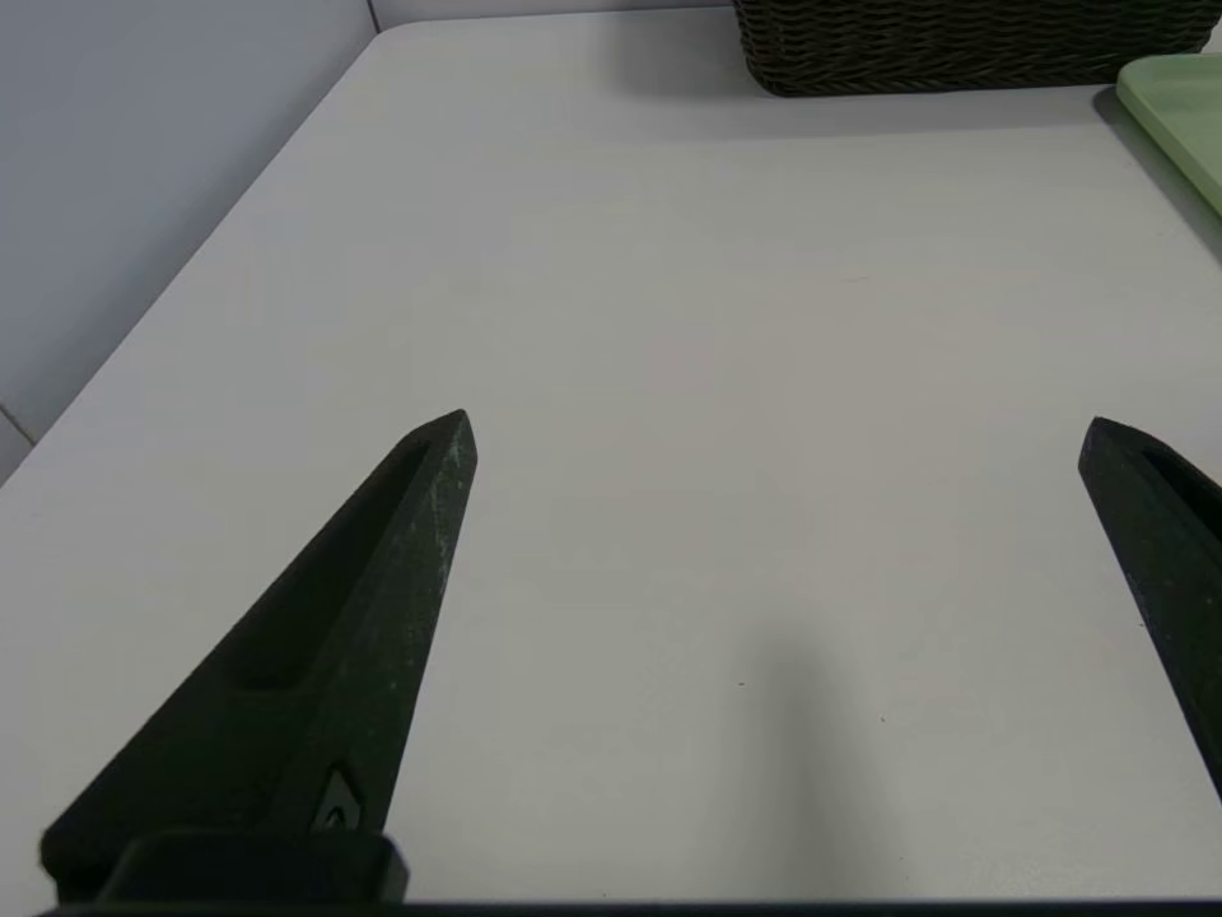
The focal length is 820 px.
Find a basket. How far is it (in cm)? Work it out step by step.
Location: (824, 46)
Opposite edges: (744, 47), (1200, 47)
Span in the image = 1200 - 744 = 456 px
Actual span ≈ 23.6 cm
Depth = focal length × actual span / span in the image = 820 × 23.6 / 456 = 42.4 cm
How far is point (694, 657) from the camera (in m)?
0.20
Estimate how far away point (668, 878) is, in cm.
16.4
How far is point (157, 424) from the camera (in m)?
0.27
